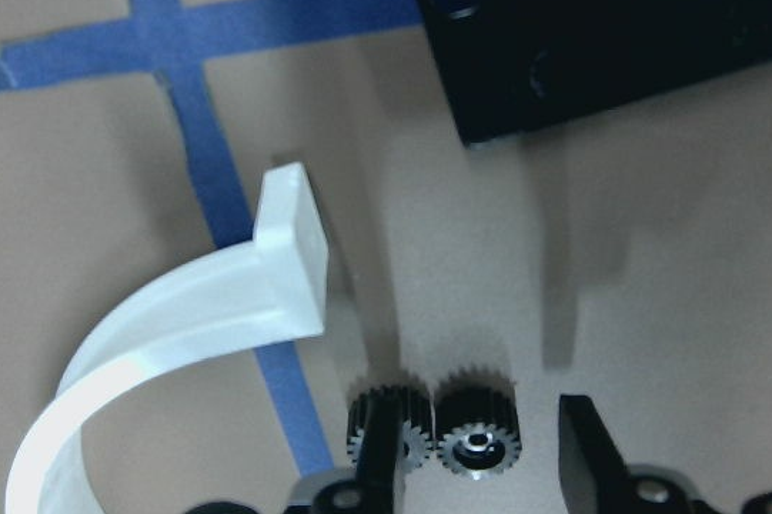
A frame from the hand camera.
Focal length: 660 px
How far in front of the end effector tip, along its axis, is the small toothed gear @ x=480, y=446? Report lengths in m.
0.007 m
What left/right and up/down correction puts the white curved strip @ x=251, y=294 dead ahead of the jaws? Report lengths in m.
0.047 m to the left and 0.042 m up
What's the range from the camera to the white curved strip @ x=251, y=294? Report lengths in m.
0.130 m
